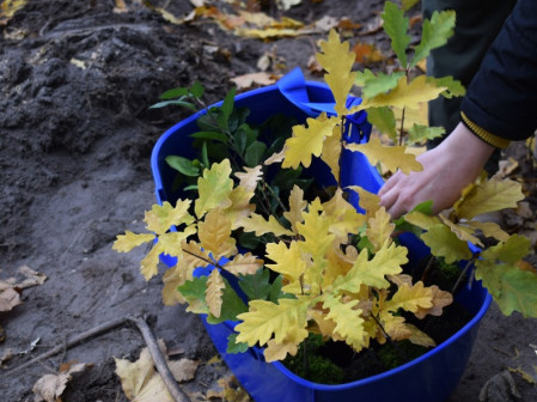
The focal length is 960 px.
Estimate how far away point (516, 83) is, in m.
1.12
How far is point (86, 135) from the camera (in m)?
1.73
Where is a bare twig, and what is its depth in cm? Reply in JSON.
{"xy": [169, 375], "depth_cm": 134.2}
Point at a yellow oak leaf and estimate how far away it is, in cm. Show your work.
Pixel: (404, 95)
Opposite edges: (351, 110), (445, 87)
Span in pixels = √((445 − 351)² + (110 − 87)²) = 97 px
Physical span ≈ 10.2 cm
Depth = focal length × physical span / span in pixels = 960 × 10.2 / 97 = 100.9 cm
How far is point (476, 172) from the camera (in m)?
1.16
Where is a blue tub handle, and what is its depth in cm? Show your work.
Pixel: (316, 108)
Opposite edges: (279, 80), (370, 129)
Span in pixels = √((370 − 279)² + (129 − 80)²) = 103 px
Physical span ≈ 15.3 cm
Depth = focal length × physical span / span in pixels = 960 × 15.3 / 103 = 142.6 cm
